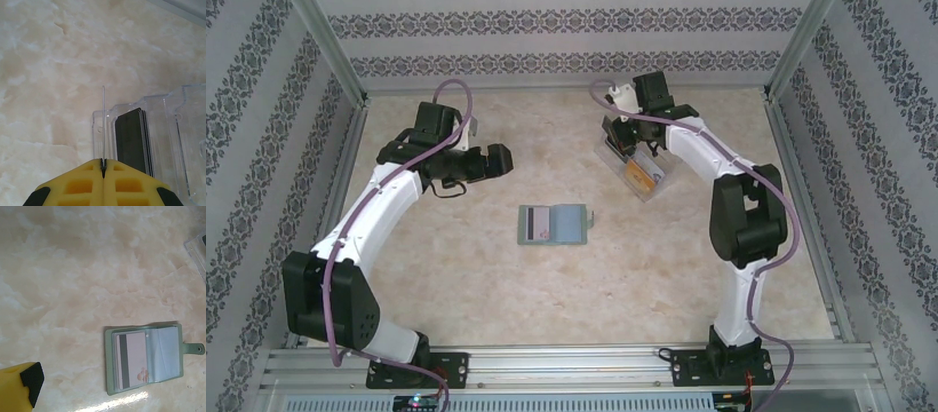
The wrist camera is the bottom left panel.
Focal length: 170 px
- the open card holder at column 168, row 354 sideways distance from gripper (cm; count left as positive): -7.9
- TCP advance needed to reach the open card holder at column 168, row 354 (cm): 17.5
